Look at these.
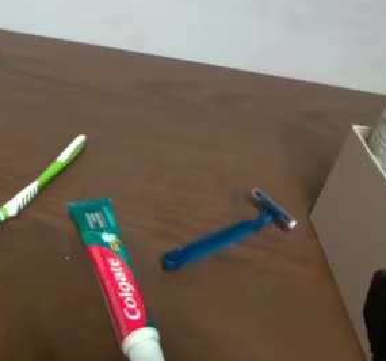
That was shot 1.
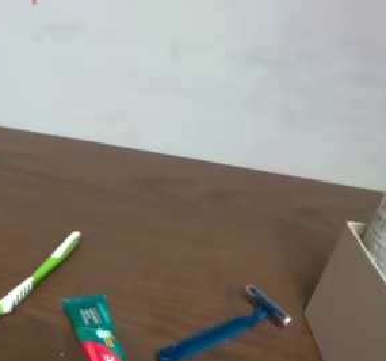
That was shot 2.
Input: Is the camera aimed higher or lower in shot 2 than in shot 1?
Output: higher
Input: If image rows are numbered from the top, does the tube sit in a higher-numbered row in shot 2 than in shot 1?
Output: yes
